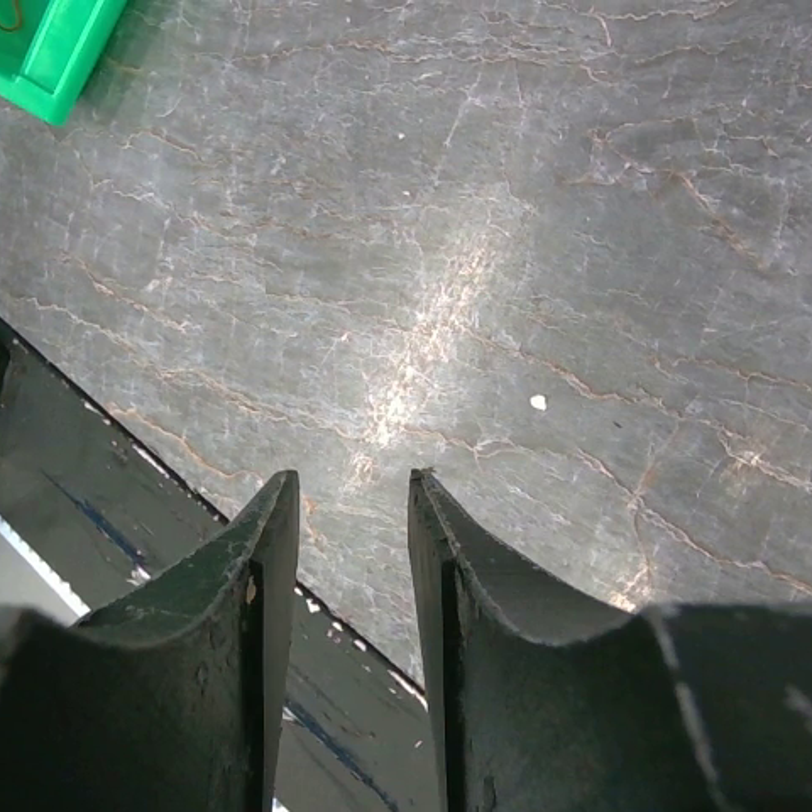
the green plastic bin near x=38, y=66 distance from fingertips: 32 cm
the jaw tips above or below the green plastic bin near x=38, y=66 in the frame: below
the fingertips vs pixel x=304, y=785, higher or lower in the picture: higher
